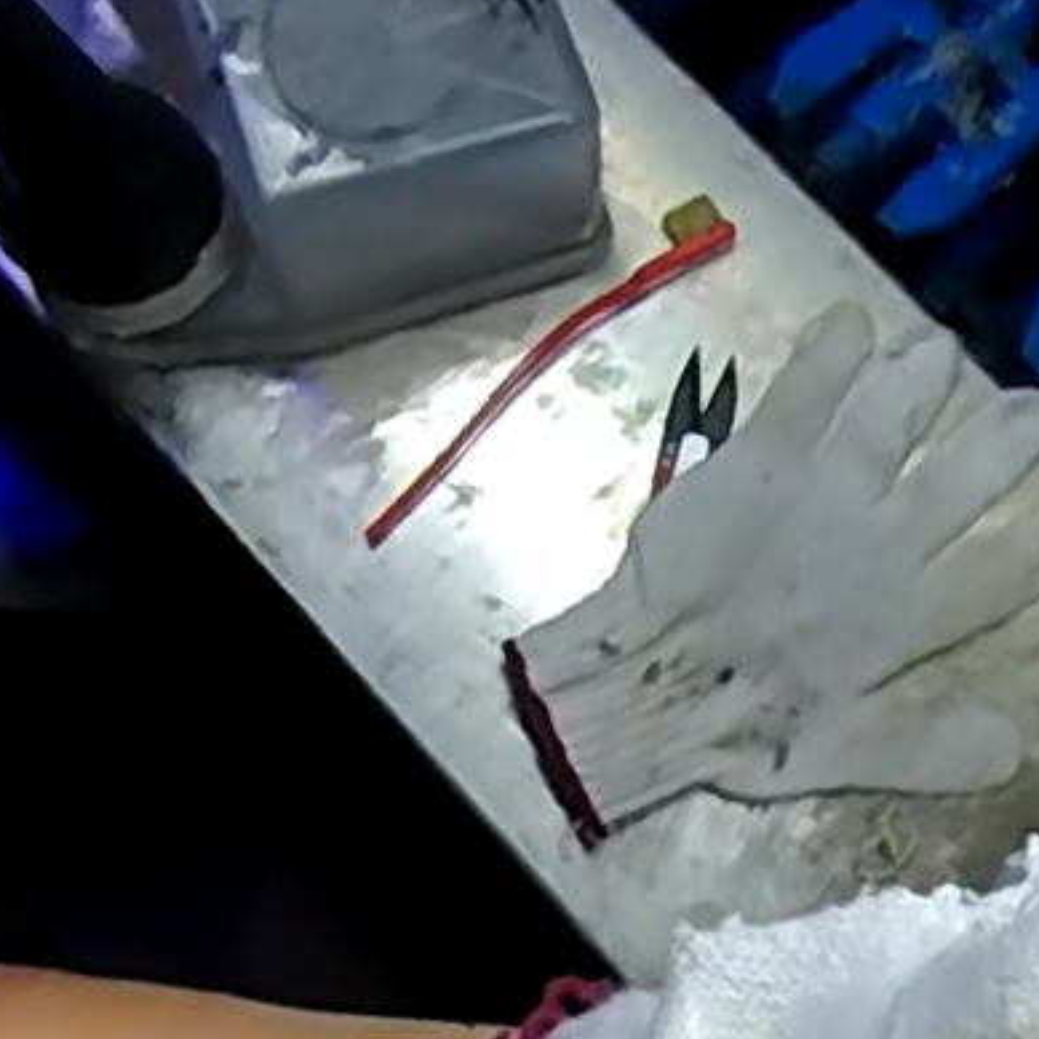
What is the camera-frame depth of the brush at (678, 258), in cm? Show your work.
Edges: (364, 532), (730, 220)
Real size across the line of sight ≈ 16.7 cm
Size in the image = √((730 - 364)² + (532 - 220)²) = 481 px
Focal length ≈ 1660 px
Distance from the camera = focal length · real size / size in the image = 1660 · 16.7 / 481 = 57.6 cm
